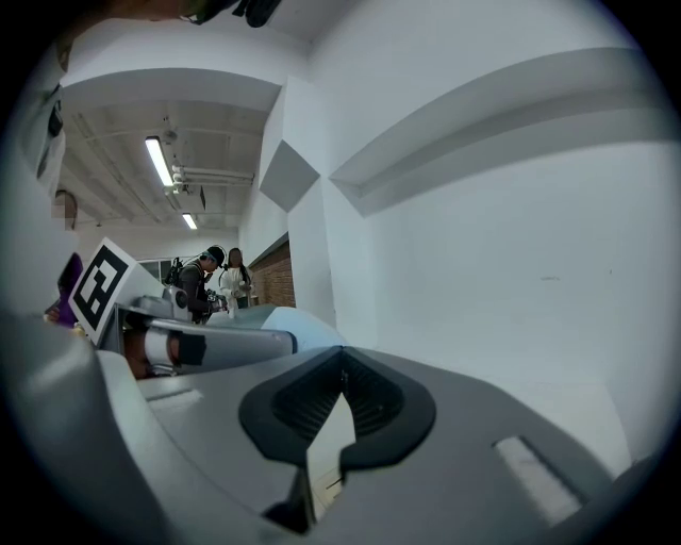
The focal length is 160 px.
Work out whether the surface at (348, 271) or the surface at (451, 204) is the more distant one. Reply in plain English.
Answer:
That would be the surface at (348, 271).
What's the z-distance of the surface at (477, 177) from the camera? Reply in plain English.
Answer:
I'd say 32.3 centimeters.
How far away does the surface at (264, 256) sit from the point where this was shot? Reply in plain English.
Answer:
About 202.8 centimeters.
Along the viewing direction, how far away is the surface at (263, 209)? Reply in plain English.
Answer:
Around 168.7 centimeters.
